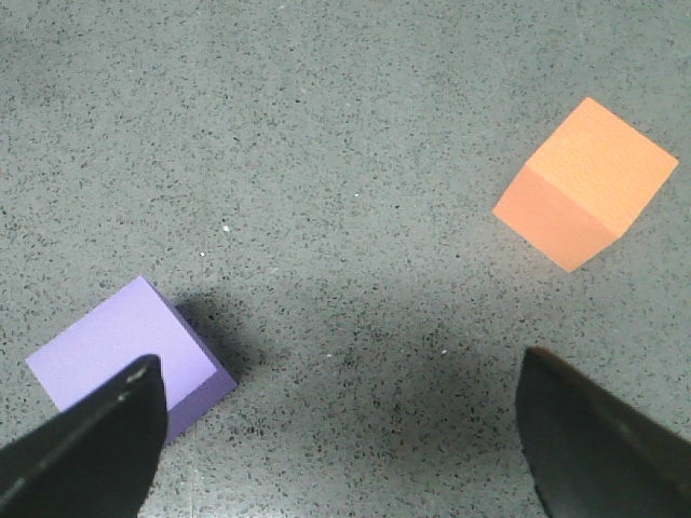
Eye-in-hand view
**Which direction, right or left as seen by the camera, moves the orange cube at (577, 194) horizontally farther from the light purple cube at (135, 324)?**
right

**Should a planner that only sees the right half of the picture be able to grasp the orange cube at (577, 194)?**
yes

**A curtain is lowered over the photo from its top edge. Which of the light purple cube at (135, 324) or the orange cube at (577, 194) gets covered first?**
the orange cube

